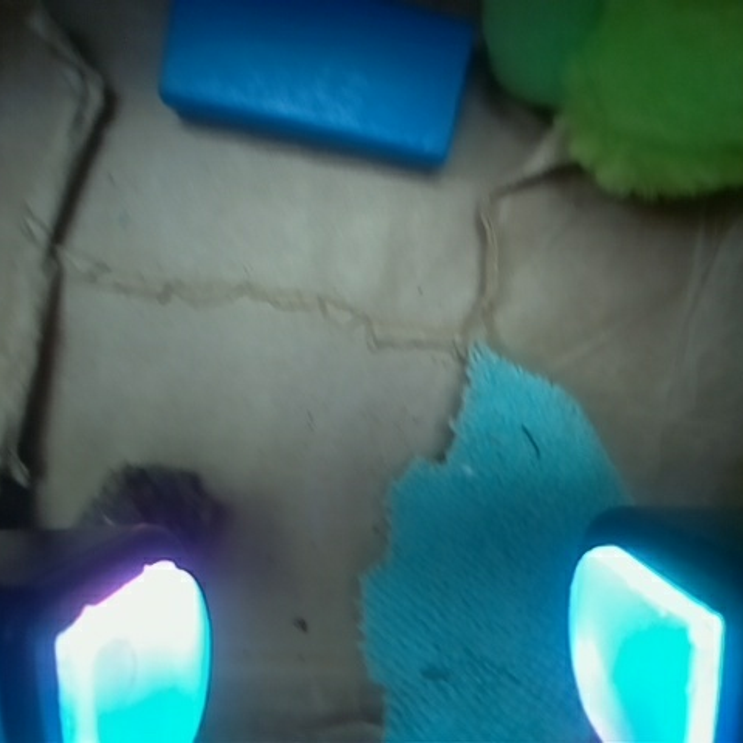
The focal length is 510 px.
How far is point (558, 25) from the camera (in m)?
0.084
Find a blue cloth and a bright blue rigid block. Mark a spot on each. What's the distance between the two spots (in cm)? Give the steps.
Blue cloth: pixel (493, 542), depth: about 11.1 cm
Bright blue rigid block: pixel (316, 70), depth: about 10.2 cm
Offset across the image: about 10.6 cm
Depth offset = 11.1 - 10.2 = 0.9 cm
Straight-line distance = sqrt(offset across the image^2 + depth offset^2) = sqrt(10.6^2 + 0.9^2) = 10.6 cm
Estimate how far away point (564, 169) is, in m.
0.118
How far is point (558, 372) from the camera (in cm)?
12.9
